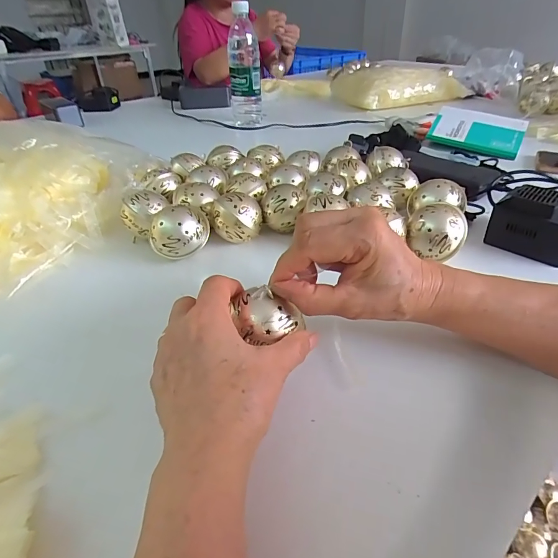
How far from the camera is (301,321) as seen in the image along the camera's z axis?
26.3 cm

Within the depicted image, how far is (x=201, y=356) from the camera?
7.90 inches

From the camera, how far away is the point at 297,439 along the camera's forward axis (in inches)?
9.20

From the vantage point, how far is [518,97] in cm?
94.1

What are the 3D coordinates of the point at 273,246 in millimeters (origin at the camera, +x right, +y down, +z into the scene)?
(-6, -37, 430)

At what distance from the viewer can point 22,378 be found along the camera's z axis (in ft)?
0.940

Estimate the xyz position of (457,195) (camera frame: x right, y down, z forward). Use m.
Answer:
(0.192, -0.091, 0.401)

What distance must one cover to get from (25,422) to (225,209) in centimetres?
24.4

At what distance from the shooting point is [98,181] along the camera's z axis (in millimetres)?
499

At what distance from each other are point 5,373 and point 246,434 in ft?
0.719

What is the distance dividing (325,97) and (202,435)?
1.092 meters

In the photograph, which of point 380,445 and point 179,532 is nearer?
point 179,532

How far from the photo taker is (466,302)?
0.832 ft

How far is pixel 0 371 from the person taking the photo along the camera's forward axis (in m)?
0.290

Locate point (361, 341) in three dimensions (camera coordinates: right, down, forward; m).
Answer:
(0.064, 0.048, 0.293)

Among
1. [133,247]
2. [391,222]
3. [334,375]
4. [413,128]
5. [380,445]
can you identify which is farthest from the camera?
[413,128]

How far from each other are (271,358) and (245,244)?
0.222 meters

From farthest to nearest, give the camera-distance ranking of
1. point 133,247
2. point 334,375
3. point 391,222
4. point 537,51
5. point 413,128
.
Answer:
point 537,51, point 413,128, point 133,247, point 391,222, point 334,375

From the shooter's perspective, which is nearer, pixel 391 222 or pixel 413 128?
pixel 391 222

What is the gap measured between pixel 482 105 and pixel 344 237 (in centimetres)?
99.1

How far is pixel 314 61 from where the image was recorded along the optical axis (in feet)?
5.368

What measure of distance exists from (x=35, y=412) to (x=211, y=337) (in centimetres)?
14.4

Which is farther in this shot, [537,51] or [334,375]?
[537,51]
